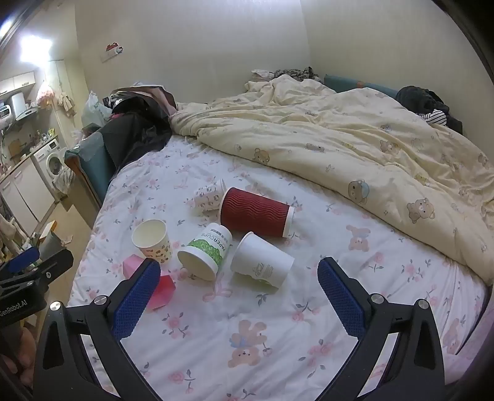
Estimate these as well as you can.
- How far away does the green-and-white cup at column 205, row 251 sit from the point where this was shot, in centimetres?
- Its depth is about 27.2cm.
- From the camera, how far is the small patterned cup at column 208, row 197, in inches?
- Roughly 15.9in from the viewpoint.
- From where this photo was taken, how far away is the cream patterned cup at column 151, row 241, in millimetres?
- Maybe 312mm.
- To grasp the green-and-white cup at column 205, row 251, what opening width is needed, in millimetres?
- I'd put it at 60mm.
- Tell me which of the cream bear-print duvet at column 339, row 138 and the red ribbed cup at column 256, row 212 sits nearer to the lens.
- Closer: the red ribbed cup
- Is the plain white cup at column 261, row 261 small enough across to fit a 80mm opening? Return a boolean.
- true
